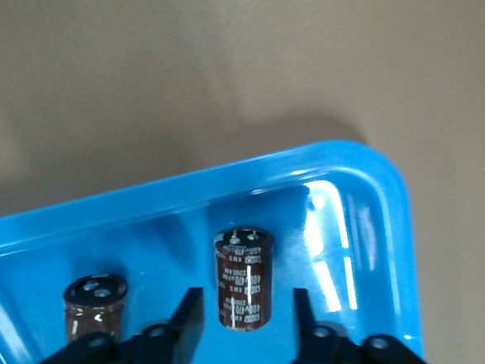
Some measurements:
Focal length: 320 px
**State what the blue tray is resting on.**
a beige surface

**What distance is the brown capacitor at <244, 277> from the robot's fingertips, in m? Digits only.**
0.032

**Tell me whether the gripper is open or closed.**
The gripper is open.

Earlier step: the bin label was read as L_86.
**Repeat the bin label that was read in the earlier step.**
L_86

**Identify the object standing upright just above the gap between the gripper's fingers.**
It is a dark brown cylindrical capacitor with pale printed markings.

